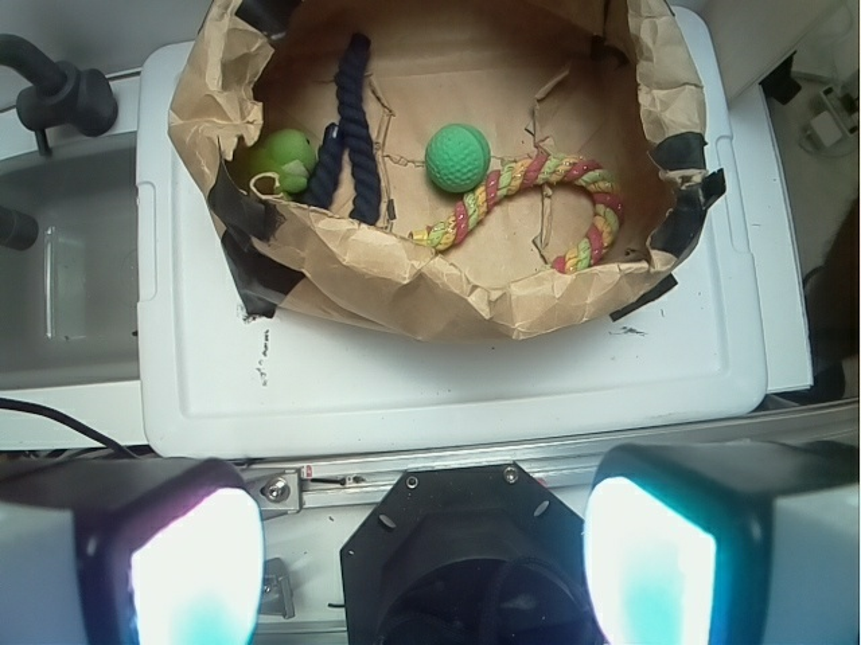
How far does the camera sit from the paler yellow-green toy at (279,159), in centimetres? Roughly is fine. That's 27 cm.
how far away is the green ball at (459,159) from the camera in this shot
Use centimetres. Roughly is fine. Roughly 27 cm.
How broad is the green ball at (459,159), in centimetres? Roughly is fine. 4 cm, roughly.
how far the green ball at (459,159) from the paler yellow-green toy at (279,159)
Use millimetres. Roughly 110 mm.
